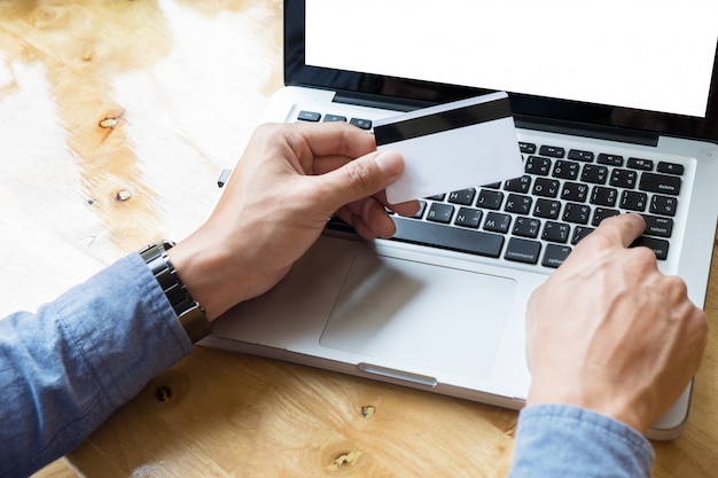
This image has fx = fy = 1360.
The depth of the white credit card at column 452, row 147 is 0.85 m.
The laptop keyboard sits 0.89 m from the camera.
The z-distance from the camera to the spot at column 453, row 336 is 0.84 m.
From where the picture was taken, the wristwatch is about 0.84 m away.
The 3D distance between the white credit card at column 452, row 147 and the wristwatch at column 176, row 290 comes to 0.19 m.
